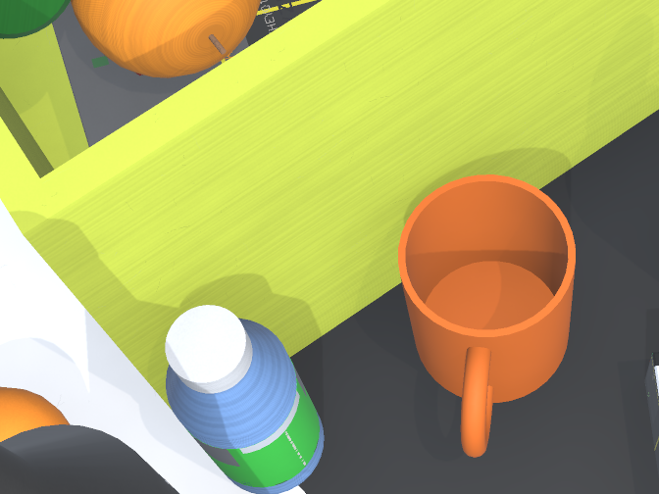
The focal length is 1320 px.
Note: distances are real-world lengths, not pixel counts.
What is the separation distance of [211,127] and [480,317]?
0.22m

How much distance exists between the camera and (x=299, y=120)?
0.46 metres

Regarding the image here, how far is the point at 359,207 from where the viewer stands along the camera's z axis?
21.12 inches

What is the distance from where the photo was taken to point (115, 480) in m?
0.39

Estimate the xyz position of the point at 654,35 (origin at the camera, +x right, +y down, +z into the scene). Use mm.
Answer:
(141, -92, 573)

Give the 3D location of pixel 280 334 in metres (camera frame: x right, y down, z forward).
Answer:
(-0.022, 0.039, 0.592)

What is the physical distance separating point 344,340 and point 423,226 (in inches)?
3.48

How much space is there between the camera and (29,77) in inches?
27.49

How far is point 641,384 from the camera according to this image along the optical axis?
0.59 meters

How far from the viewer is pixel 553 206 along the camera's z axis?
53.5 centimetres

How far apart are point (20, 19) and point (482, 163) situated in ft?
0.66

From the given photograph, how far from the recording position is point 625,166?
0.64 meters

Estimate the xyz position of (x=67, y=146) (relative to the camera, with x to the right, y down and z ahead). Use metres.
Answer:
(-0.134, -0.051, 0.678)

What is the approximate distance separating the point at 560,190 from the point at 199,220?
22.8 cm

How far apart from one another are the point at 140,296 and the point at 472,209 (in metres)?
0.16

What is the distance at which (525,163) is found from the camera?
1.970ft

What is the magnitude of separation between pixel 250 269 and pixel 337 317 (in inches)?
3.96

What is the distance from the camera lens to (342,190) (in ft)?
1.69
